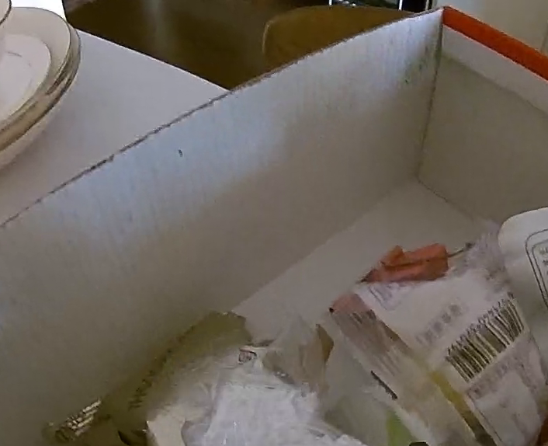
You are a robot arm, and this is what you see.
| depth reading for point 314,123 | 23 cm. |
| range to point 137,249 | 20 cm. |
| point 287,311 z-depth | 26 cm. |
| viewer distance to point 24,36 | 37 cm. |
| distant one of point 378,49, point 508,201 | Point 508,201. |
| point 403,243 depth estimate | 29 cm. |
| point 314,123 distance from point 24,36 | 26 cm. |
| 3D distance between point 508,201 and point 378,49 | 10 cm. |
